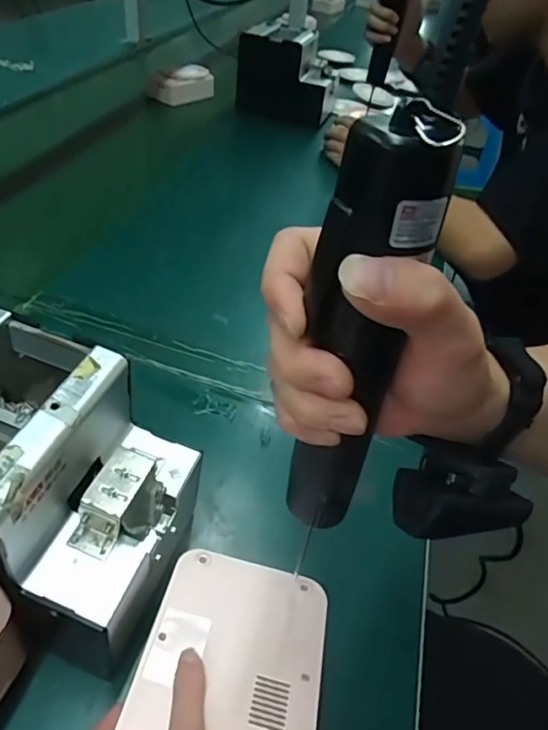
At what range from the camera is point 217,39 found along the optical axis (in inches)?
62.53

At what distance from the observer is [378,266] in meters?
0.17

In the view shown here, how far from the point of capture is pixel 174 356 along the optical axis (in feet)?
1.75

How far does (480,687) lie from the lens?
503 millimetres

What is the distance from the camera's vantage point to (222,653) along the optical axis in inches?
12.03

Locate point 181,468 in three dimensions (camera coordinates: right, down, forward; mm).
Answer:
(-61, 68, 351)

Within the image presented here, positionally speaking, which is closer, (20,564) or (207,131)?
(20,564)

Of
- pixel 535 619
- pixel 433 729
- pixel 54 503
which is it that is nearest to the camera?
pixel 54 503

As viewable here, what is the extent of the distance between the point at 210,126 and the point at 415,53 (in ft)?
1.33

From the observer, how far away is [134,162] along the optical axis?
1045 millimetres

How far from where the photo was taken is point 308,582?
34.7 cm

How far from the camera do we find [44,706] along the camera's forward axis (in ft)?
1.05

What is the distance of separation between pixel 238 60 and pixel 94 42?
0.60 m

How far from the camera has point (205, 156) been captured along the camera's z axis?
1023mm

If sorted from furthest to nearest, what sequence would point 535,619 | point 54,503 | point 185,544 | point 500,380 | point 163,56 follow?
point 163,56 → point 535,619 → point 185,544 → point 54,503 → point 500,380

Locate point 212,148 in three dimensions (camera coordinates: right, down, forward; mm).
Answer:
(-123, -429, 1026)

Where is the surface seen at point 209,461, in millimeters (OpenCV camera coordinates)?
(-55, 81, 449)

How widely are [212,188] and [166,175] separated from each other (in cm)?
10.4

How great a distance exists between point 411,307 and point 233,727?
0.780 feet

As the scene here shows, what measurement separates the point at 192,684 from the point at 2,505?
0.441ft

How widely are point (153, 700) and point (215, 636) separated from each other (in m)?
0.05

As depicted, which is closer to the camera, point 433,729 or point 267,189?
point 433,729

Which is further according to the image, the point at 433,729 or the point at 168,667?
the point at 433,729
